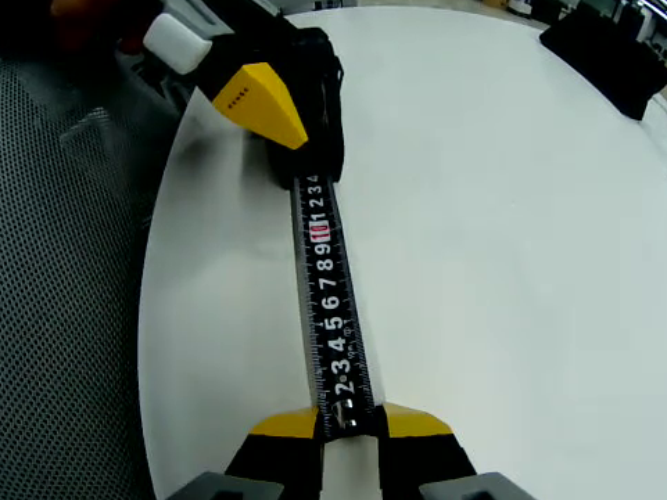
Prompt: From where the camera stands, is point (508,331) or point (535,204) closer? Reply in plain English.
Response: Closer: point (508,331)

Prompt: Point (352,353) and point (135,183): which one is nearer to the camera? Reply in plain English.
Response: Point (352,353) is closer to the camera.

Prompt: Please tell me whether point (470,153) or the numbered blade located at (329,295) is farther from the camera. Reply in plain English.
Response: That's point (470,153).

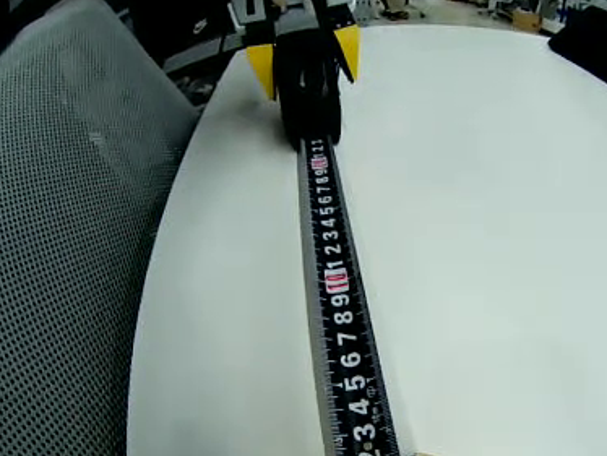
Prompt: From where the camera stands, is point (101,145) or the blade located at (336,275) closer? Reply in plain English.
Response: Closer: the blade located at (336,275)

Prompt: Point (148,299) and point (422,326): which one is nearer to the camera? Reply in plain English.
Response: Point (422,326) is closer to the camera.

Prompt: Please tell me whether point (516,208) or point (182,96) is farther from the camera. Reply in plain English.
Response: That's point (182,96).

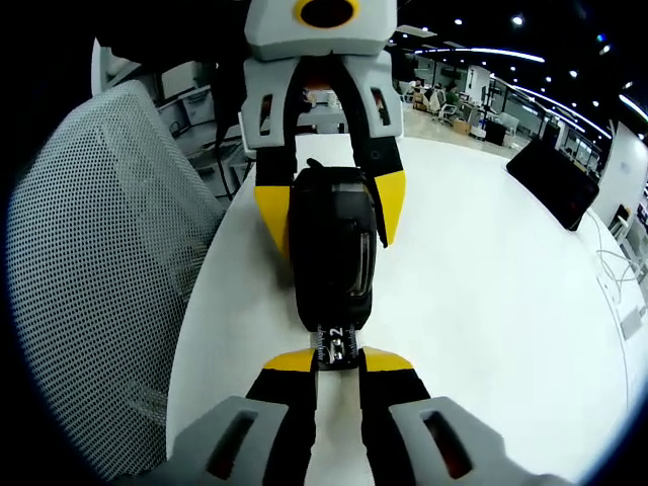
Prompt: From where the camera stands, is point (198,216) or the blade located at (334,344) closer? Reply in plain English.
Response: Closer: the blade located at (334,344)

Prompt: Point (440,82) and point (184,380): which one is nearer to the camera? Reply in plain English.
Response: Point (184,380) is closer to the camera.

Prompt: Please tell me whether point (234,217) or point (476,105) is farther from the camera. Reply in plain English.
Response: That's point (476,105).

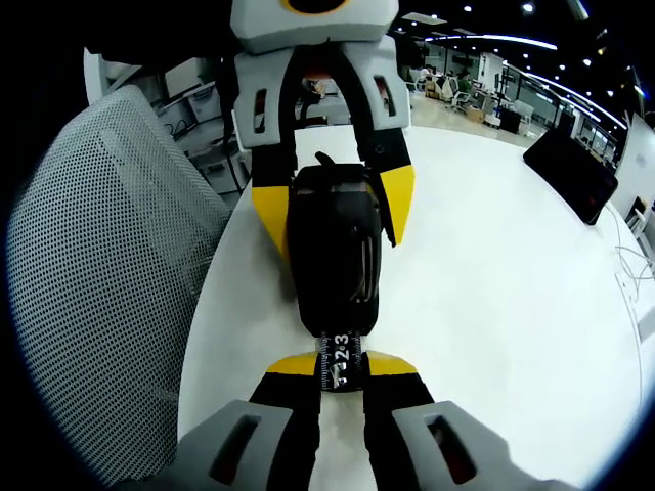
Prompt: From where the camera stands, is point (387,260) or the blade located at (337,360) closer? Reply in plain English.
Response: Closer: the blade located at (337,360)

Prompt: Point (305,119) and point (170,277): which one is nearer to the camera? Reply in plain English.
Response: Point (170,277) is closer to the camera.

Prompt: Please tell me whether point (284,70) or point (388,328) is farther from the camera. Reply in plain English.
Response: That's point (388,328).

